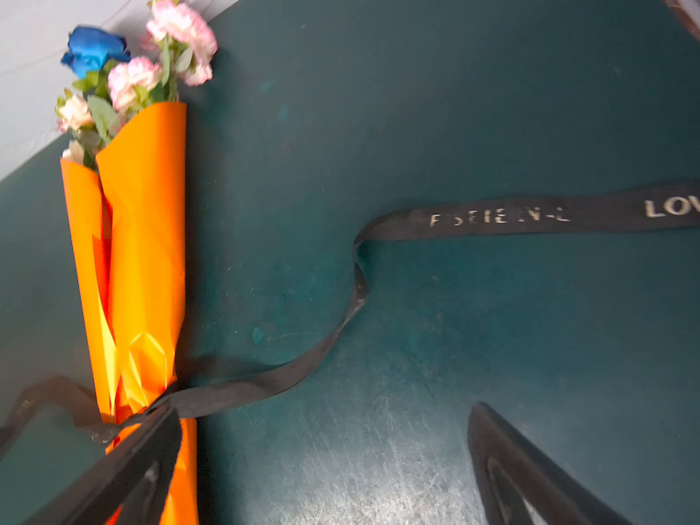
[request] Measuring sideways from the blue rose seen at x=95, y=46, which edge of the frame, left or right, could a ruler reach only in the longest distance?
[reply] Right.
[request] If the blue rose seen at x=95, y=46 is the target, which direction of camera turn would worsen the aim, right or left?
[reply] Right.
[request] Which way must the camera pan, right or left, for the orange paper wrap seen at x=127, y=226 to leave the frame without ever passing the middle?
[reply] Right.
